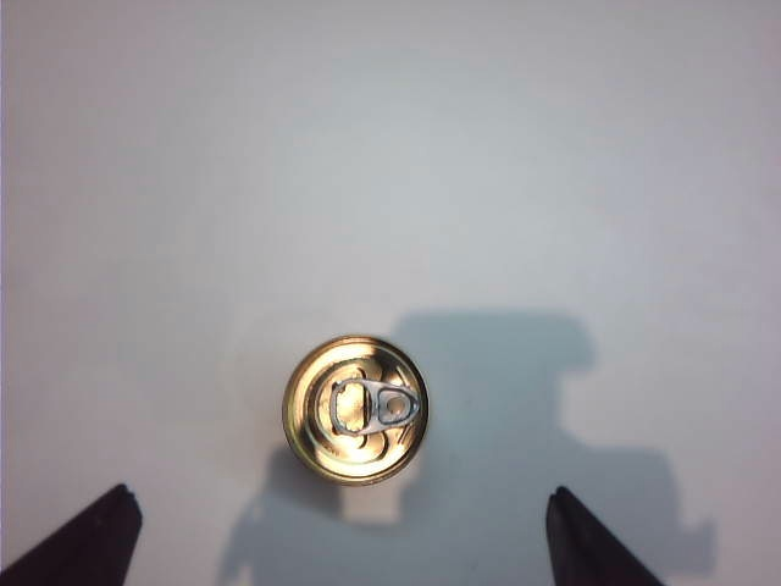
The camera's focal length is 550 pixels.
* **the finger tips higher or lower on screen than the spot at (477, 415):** lower
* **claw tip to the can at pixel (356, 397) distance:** 112 mm
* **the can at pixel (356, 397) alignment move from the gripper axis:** left: 8 mm, then down: 61 mm
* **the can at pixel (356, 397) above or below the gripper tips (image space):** above
